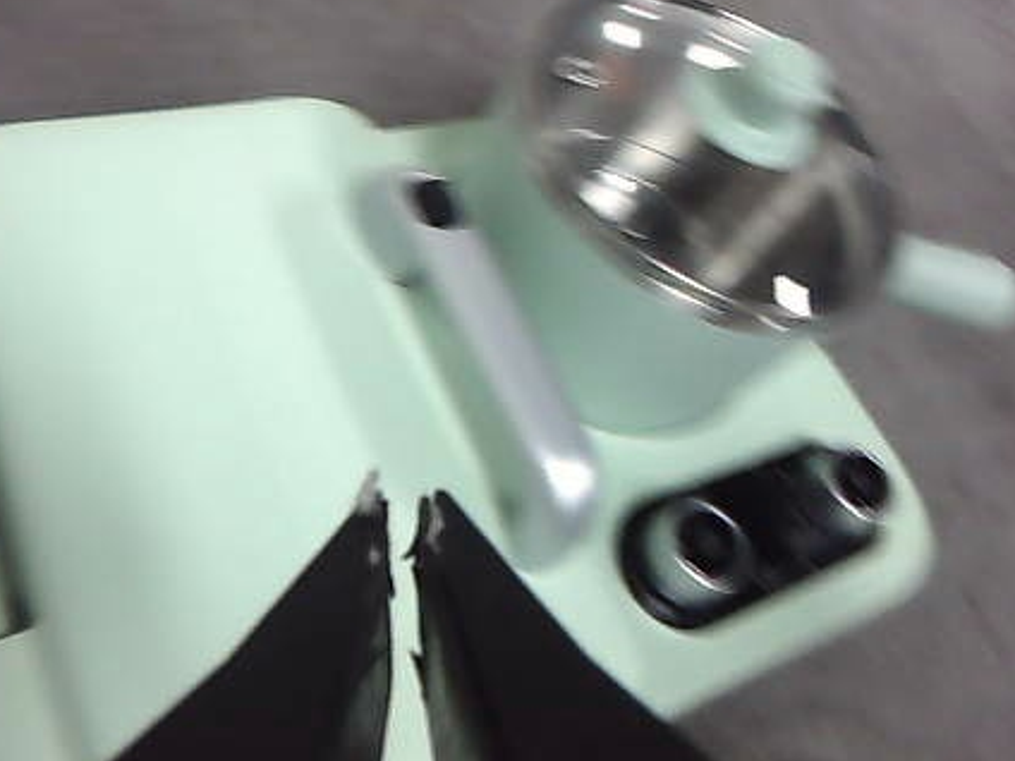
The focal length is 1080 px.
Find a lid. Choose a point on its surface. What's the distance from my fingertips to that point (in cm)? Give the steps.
Where the fingertips would meet: at (414, 530), depth ≈ 12.3 cm
Lid: at (693, 135), depth ≈ 40.0 cm
Ahead = object depth - fingertip depth = 40.0 - 12.3 = 27.7 cm
Right of the fingertips ≈ 10.5 cm
Down from the fingertips ≈ -7.9 cm
Total distance = sqrt(ahead^2 + right^2 + down^2) = sqrt(27.7^2 + 10.5^2 + (-7.9)^2) = 30.7 cm
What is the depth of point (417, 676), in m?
0.303
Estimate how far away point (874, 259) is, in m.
0.391
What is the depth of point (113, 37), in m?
0.529
